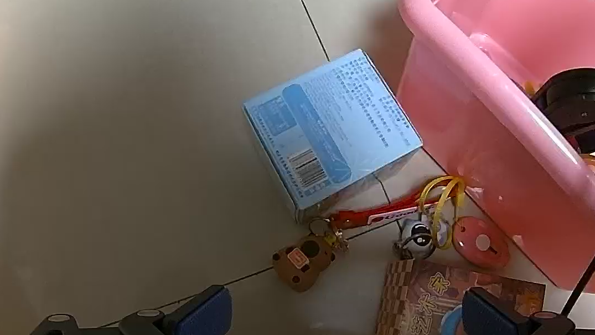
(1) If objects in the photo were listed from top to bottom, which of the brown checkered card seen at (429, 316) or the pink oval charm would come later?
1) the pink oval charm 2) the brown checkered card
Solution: 2
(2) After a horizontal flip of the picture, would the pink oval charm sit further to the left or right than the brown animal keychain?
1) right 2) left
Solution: 2
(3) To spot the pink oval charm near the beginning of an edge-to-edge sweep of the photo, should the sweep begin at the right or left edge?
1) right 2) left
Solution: 1
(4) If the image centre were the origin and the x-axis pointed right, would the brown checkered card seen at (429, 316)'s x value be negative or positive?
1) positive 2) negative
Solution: 1
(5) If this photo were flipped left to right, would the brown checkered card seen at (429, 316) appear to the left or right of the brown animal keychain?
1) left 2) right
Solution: 1
